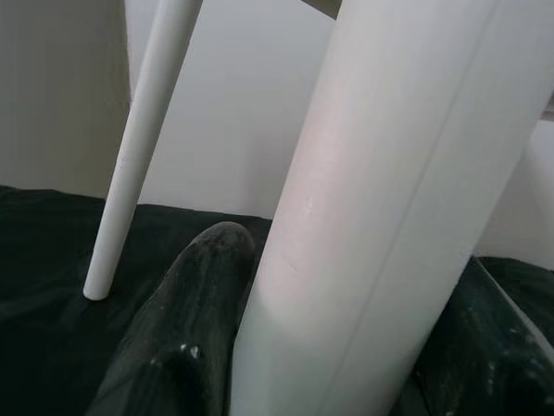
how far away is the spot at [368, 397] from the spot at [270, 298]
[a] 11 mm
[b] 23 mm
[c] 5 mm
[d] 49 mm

b

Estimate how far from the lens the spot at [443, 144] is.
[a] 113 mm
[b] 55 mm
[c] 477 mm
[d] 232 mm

b

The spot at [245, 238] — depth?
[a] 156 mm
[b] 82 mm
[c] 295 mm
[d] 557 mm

b

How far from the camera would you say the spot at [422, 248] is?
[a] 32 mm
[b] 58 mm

b

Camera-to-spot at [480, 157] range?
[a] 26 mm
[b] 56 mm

b

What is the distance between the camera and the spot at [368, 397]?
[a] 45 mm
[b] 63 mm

b

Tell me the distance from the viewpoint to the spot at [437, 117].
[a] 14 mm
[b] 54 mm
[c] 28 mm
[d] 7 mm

b

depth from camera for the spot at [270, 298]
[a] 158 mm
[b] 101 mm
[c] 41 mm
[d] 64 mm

d

